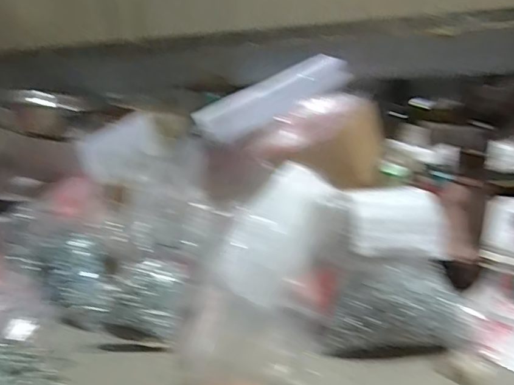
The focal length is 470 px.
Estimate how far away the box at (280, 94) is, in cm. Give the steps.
Edges: (198, 131), (347, 64)
True size ≈ 29.0 cm
Size in pixels = sqrt((347 - 198)^2 + (131 - 64)^2) = 163 px
Depth = focal length * true size / size in pixels = 470 * 29.0 / 163 = 83.6 cm
